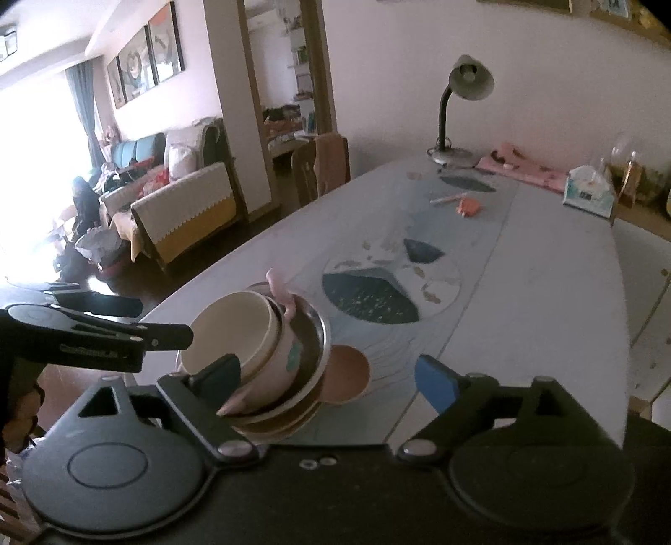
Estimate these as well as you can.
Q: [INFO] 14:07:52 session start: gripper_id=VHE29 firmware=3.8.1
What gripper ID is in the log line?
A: The gripper ID is VHE29.
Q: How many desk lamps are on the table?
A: Just one
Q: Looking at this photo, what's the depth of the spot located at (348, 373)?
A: 0.321 metres
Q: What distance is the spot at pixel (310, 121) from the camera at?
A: 3.133 metres
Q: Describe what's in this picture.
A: A gripper's dark jaws are in front of a white table holding stacked bowls, a lamp and a tissue box, with a sofa and a bright window in the background.
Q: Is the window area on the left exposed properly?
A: No, it's blown out to white with almost no detail visible.
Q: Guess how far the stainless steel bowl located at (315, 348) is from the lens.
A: 0.320 metres
